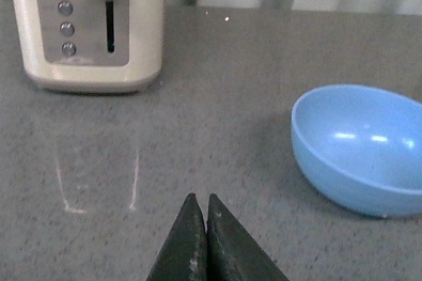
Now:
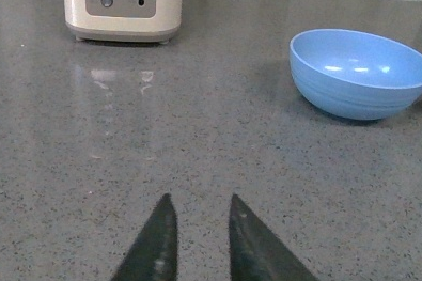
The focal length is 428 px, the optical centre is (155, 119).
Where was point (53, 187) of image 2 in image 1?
out of view
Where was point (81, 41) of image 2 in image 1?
[43, 90]
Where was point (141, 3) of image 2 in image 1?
[111, 51]
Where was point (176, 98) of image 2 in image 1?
[151, 180]
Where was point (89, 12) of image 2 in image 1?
[48, 61]
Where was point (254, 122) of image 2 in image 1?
[246, 218]
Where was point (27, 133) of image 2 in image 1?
out of view
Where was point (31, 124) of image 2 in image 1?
out of view
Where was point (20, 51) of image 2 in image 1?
out of view
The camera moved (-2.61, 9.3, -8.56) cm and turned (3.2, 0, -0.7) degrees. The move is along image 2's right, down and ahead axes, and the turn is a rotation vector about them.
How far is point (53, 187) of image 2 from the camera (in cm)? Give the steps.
Match in image 1: out of view, so can't triangulate
Depth ≈ 32.2 cm
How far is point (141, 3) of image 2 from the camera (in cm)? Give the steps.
Match in image 1: (111, 51)
Lens distortion: small
Without the rotation = (111, 51) rotated by (-3.2, 0, 0.7) degrees = (112, 75)
Shift in y = 75 − 3 = 72 px
Pixels from centre = 75 − 119 = -44 px
Depth = (focal length × move down − pixels from centre × move ahead) ÷ shift = (428 × 9.3 − (-44) × (-8.56)) ÷ 72 = (3980.4 − 376.64) ÷ 72 = 3603.76 ÷ 72 = 50.1 cm
